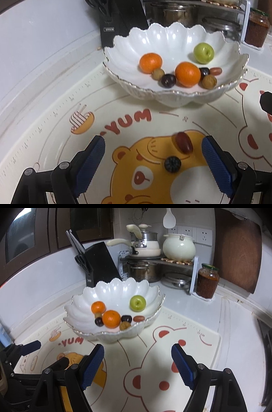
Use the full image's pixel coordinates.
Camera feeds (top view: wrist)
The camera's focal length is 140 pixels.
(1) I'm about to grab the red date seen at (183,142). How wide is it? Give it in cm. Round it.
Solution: about 2 cm
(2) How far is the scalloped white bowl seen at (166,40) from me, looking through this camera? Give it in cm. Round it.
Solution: about 36 cm
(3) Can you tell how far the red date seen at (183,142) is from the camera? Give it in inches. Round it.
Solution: about 7 in
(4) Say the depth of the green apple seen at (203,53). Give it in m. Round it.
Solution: about 0.28 m
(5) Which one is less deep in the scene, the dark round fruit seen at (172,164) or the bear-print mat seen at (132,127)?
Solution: the dark round fruit
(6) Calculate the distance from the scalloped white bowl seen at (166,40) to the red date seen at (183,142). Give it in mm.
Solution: about 281 mm
